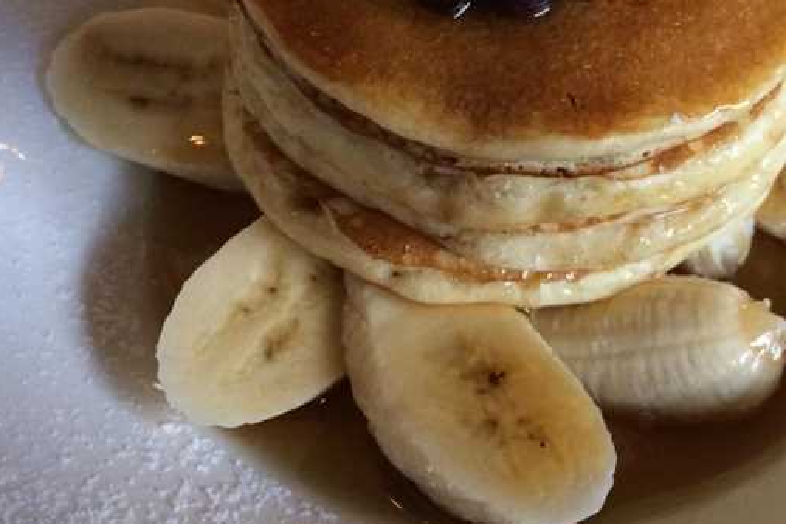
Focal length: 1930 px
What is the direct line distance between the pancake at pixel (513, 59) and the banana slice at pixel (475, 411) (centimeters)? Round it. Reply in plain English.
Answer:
The segment joining the pancake at pixel (513, 59) and the banana slice at pixel (475, 411) has a length of 6 cm.
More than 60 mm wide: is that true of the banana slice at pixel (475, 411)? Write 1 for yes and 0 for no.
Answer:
0
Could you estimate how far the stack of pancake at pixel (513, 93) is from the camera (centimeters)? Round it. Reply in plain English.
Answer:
The z-distance from the camera to the stack of pancake at pixel (513, 93) is 32 cm.
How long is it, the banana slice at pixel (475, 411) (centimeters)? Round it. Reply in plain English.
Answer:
Judging from the image, the banana slice at pixel (475, 411) is about 6 cm long.
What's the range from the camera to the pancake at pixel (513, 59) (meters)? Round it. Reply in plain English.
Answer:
The pancake at pixel (513, 59) lies at roughly 0.33 m from the camera.
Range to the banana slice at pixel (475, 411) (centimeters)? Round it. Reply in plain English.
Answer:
The banana slice at pixel (475, 411) is at a depth of 33 cm.
